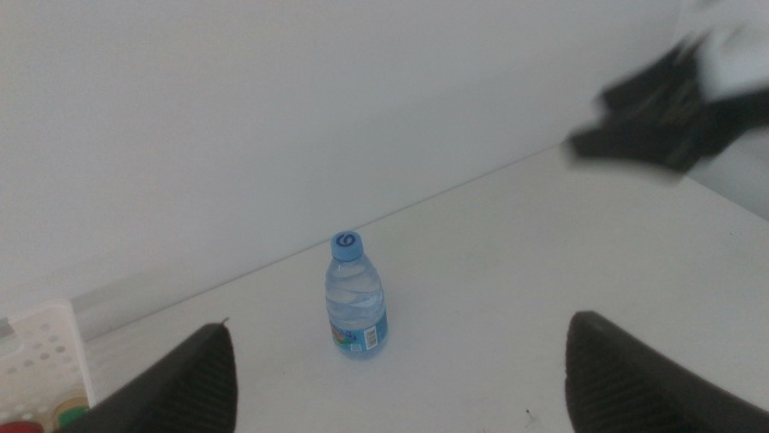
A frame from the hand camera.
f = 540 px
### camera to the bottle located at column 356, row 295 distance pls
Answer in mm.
~558 millimetres

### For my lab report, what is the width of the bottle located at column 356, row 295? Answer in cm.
~5.8 centimetres

